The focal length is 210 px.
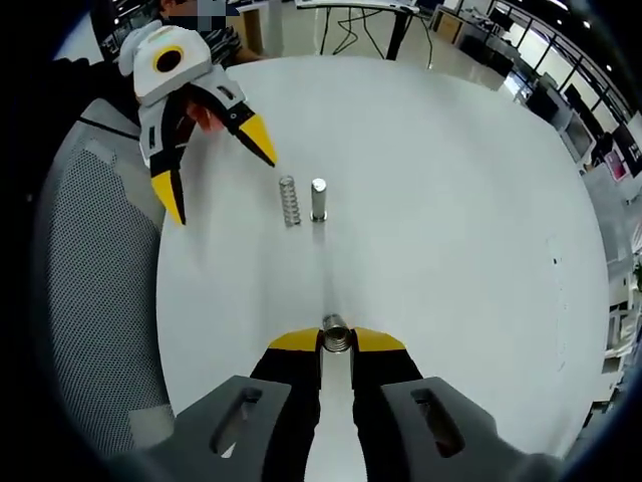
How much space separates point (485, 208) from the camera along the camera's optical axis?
228 millimetres

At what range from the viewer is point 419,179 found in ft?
0.767

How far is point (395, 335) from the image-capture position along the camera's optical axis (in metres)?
0.175

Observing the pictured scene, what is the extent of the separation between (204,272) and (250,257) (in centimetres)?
5.3

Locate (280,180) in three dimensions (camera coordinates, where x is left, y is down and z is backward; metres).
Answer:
(0.050, -0.059, -0.211)

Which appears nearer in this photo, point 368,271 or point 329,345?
point 329,345

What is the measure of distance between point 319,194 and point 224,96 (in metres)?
0.131

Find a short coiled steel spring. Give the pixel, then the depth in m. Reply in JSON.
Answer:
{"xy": [336, 336], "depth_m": 0.120}

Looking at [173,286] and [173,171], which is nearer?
[173,171]

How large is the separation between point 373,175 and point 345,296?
137 millimetres

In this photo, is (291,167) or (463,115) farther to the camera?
(463,115)

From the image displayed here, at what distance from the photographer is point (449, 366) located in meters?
0.163

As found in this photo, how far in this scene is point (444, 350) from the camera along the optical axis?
0.169 metres

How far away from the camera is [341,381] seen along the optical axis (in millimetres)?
159

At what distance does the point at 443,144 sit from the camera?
0.855ft

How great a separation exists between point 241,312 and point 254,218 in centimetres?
9.4

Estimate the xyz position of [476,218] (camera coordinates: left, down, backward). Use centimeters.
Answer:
(-18.7, -2.4, -22.2)

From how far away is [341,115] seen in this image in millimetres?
264
